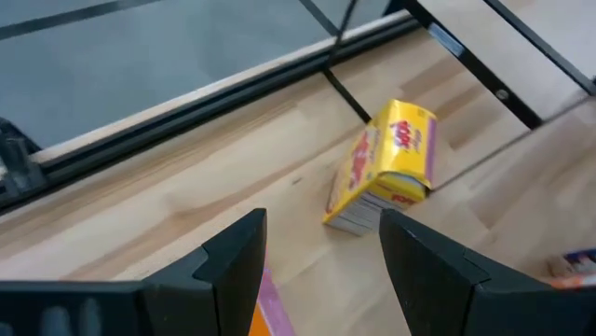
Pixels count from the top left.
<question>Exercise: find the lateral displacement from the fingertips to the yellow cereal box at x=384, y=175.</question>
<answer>right 1.8 inches</answer>
